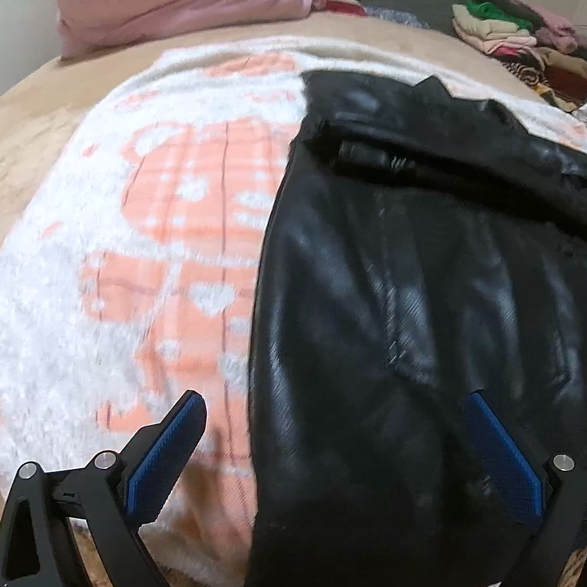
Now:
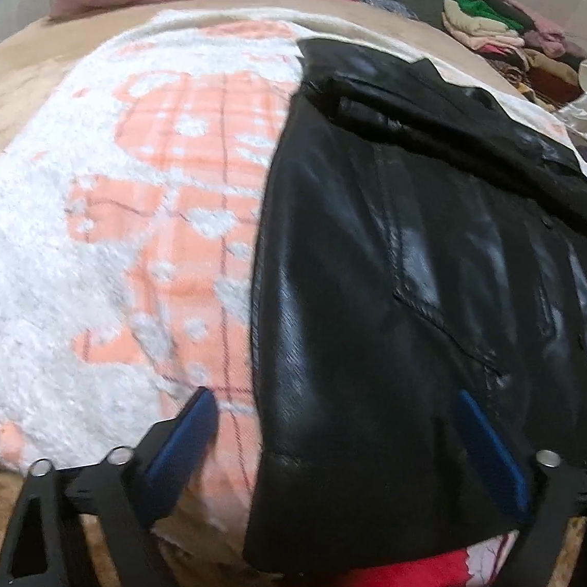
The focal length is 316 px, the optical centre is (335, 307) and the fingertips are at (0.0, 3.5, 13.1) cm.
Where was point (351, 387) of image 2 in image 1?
[340, 460]
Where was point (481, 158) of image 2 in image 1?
[492, 186]
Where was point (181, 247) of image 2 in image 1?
[185, 324]
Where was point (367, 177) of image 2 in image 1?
[365, 233]
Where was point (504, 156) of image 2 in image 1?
[516, 181]
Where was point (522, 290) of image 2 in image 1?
[531, 333]
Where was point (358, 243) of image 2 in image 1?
[350, 312]
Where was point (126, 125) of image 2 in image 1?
[131, 191]
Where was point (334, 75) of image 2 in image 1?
[331, 118]
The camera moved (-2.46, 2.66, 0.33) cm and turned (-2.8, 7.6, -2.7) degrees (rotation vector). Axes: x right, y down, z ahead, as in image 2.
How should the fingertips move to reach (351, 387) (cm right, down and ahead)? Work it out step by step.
Match in image 1: (340, 460)
Lens distortion: noticeable, but triangulation still works here
Without the rotation = (340, 460) rotated by (2.8, -7.6, 2.7) degrees = (291, 442)
Parallax in x = 291 - 351 = -60 px
Pixels from centre = 291 - 335 = -44 px
Depth = (focal length * move right - pixels from centre * move ahead) / parallax = (316 * (-2.46) - (-44) * 0.33) / (-60) = (-777.36 - (-14.52)) / (-60) = -762.84 / (-60) = 12.7 cm
Right of the camera = (x - centre x) * depth / focal length = (351 - 335) * 12.7 / 316 = 0.6 cm
Down from the camera = (y - centre y) * depth / focal length = (387 - 307) * 12.7 / 316 = 3.2 cm
From the fingertips = (right, down, depth) - fingertips = (0.6, 3.2, 12.7) - (0.0, 3.5, 13.1) = (0.6, -0.3, -0.4) cm
Would the fingertips close on that exact spot? yes
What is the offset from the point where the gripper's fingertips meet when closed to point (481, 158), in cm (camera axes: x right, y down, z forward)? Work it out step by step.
Match in image 1: (492, 186)
Lens distortion: too large to triangulate
Depth by eye ≈ 24.3 cm
Right of the camera ≈ 13.4 cm
Down from the camera ≈ -13.6 cm
From the fingertips = (right, down, depth) - fingertips = (13.4, -13.6, 24.3) - (0.0, 3.5, 13.1) = (13.4, -17.1, 11.2) cm
Would the fingertips close on that exact spot? no
